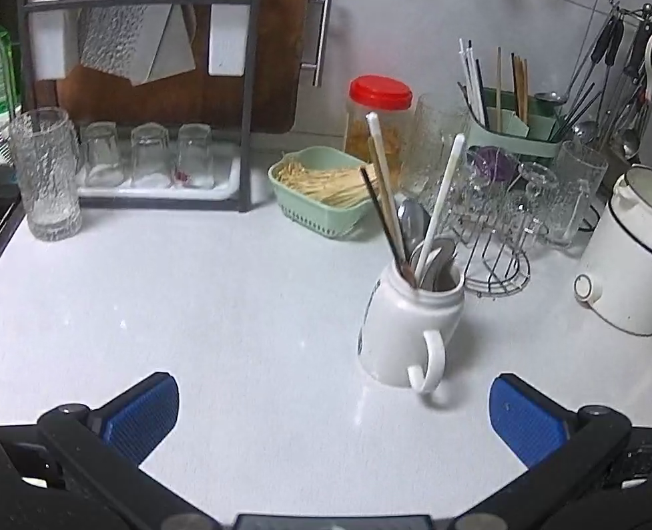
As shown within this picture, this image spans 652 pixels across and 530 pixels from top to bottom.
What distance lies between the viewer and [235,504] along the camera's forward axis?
37.4cm

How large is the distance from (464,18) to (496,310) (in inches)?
17.41

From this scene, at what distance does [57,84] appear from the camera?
0.619 meters

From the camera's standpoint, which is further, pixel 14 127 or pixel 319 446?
pixel 14 127

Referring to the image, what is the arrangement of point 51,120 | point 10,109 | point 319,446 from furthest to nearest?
point 10,109 > point 51,120 > point 319,446

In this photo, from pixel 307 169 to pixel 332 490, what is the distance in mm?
460

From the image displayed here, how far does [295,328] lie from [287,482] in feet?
0.598

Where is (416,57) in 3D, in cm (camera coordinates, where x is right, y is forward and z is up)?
(13.9, 72.1, 32.2)

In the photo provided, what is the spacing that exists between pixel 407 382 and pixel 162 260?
0.323 m

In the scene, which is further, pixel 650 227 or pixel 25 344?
pixel 650 227

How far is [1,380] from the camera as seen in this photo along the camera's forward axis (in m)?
0.417

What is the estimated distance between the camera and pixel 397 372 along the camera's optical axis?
479mm

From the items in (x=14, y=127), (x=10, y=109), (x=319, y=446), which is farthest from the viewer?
(x=10, y=109)

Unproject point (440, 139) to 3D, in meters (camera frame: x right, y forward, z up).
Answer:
(0.163, 0.690, 0.179)

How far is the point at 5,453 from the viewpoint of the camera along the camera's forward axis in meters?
0.073

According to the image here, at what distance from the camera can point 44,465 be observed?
0.083m

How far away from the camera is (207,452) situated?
408 millimetres

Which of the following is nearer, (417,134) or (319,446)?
(319,446)

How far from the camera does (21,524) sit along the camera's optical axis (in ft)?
0.174

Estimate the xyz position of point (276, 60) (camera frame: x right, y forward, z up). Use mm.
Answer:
(-69, 652, 283)

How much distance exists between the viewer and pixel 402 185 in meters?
0.778

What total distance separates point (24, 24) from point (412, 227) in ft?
1.639

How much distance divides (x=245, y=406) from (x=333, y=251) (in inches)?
10.29
